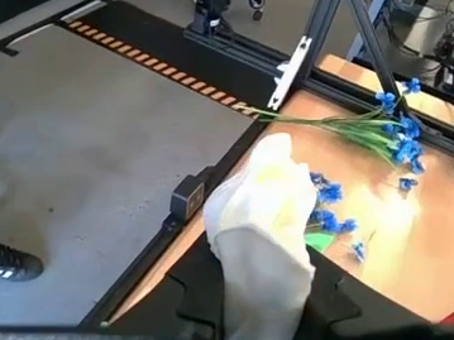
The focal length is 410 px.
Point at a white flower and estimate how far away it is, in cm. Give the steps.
Position in the image: (264, 244)
Opposite edges: (211, 252), (307, 252)
Apparent span = 307 - 211 = 96 px
Physical span ≈ 1.9 cm
Depth = focal length · physical span / apparent span = 410 · 1.9 / 96 = 8.1 cm
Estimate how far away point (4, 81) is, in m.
2.107
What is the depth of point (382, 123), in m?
0.747
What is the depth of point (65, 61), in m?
2.289
